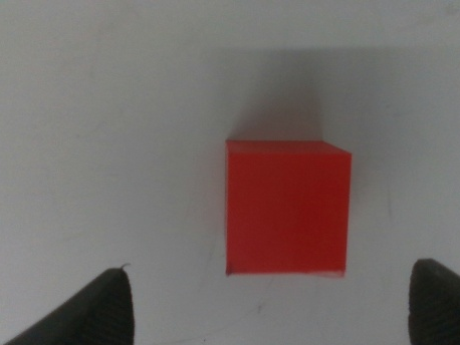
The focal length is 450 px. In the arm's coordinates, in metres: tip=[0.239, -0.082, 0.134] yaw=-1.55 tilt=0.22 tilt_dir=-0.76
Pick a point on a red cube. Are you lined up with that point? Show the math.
Red cube: at (286, 206)
Spot straight below the gripper: (245, 235)
Error right in the picture ≈ 0.016 m
Error up in the picture ≈ 0.010 m
Picture right, in the arm's axes = (cos(yaw), sin(yaw)) = (cos(-1.55), sin(-1.55)) = (0.021, -1.000)
Picture up, in the arm's axes = (-sin(yaw), cos(yaw)) = (1.000, 0.021)
Move = error right × picture right + error up × picture up = 0.016 × (0.021, -1.000) + 0.010 × (1.000, 0.021) = (0.010, -0.016) m
Goal = tip + move = (0.239, -0.082) + (0.010, -0.016) = (0.249, -0.098) m
Length of the move = √(0.010² + (-0.016)²) = 0.019 m
Lined up (within 0.02 m)? 0.019 < 0.02, so yes
